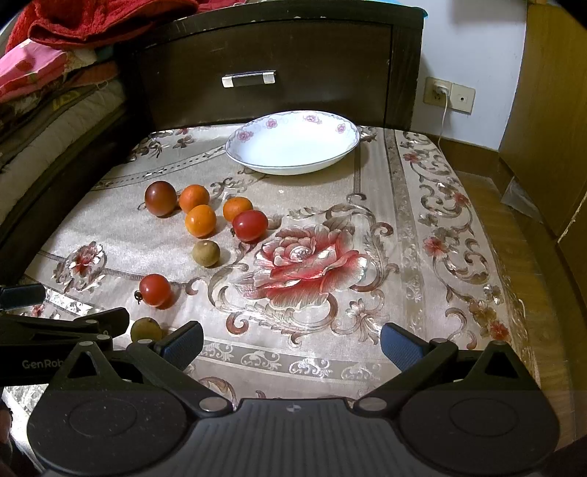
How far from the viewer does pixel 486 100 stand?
0.59 m

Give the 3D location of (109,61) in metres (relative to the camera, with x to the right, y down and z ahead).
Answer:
(-0.355, -0.376, 0.321)

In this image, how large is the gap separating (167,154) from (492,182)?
0.99m

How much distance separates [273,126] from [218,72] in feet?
0.47

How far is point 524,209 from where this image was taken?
0.57 m

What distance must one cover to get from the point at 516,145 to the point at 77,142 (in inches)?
43.36

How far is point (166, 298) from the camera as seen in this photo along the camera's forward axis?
211mm

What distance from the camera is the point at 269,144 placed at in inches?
14.66

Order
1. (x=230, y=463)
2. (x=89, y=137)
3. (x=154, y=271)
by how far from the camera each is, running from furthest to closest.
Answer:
1. (x=89, y=137)
2. (x=154, y=271)
3. (x=230, y=463)

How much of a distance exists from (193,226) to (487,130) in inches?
36.41

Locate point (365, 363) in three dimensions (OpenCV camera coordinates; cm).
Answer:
(4.8, 7.2, 17.3)

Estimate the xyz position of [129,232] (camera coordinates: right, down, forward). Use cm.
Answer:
(-19.9, -3.2, 28.3)

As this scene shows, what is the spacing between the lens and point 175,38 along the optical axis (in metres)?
0.31

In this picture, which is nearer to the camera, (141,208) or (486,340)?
(486,340)

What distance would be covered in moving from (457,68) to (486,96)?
0.441ft

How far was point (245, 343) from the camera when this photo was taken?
0.19 meters

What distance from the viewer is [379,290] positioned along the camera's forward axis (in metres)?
0.21

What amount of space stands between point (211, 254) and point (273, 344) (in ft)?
0.32

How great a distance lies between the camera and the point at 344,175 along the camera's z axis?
0.32 metres

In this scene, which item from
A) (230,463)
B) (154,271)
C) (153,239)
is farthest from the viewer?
(153,239)

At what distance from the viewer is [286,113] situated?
38.9cm

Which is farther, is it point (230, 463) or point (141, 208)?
point (141, 208)

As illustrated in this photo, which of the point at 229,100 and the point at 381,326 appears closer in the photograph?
the point at 381,326
